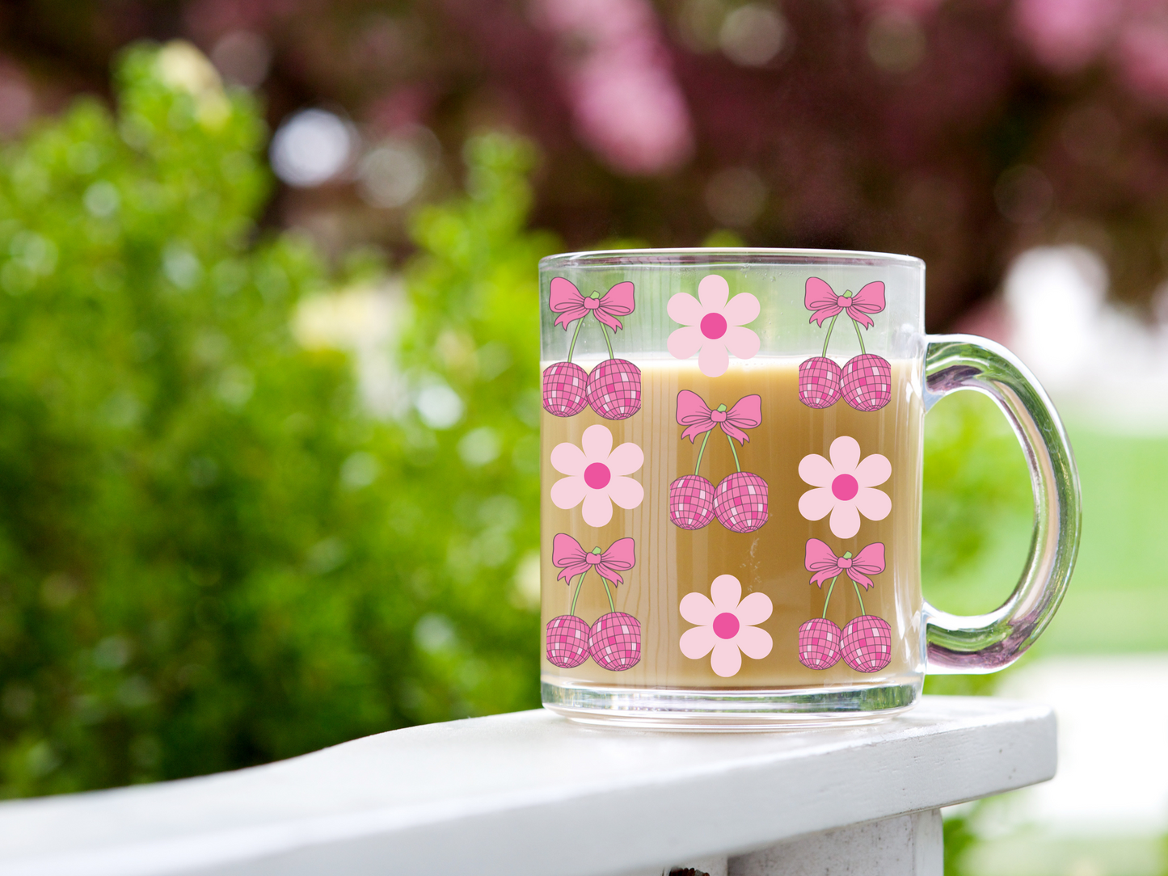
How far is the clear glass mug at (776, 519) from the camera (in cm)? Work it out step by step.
Edge pixels: (542, 489), (1078, 489)
Actual size ≈ 33.0 cm
Apparent size = 1078 − 542 = 536 px
Focal length ≈ 1210 px
Depth = focal length × actual size ÷ apparent size = 1210 × 33.0 ÷ 536 = 74.5 cm
